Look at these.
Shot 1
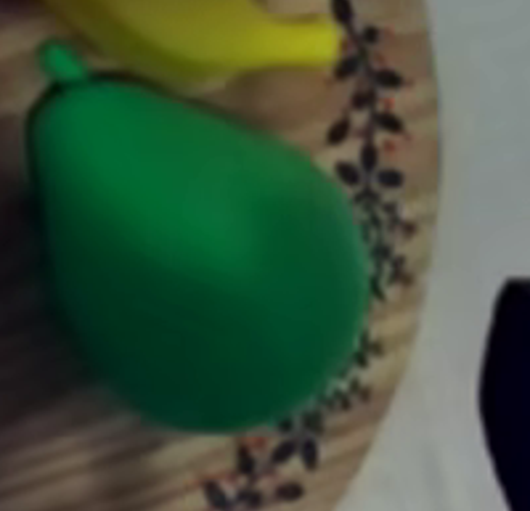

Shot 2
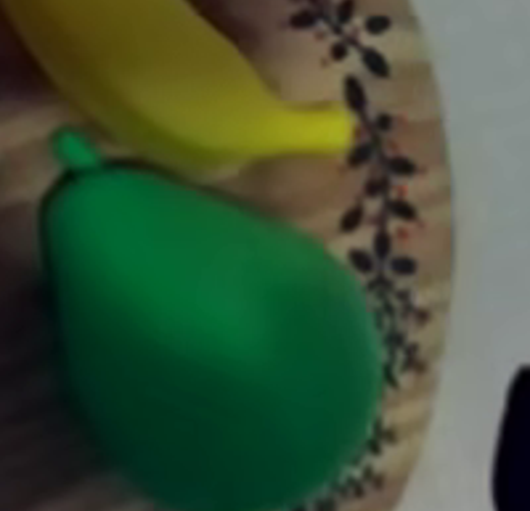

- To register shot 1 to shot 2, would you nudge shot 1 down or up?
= down
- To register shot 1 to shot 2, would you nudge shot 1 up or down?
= down
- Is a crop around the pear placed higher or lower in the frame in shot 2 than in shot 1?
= lower
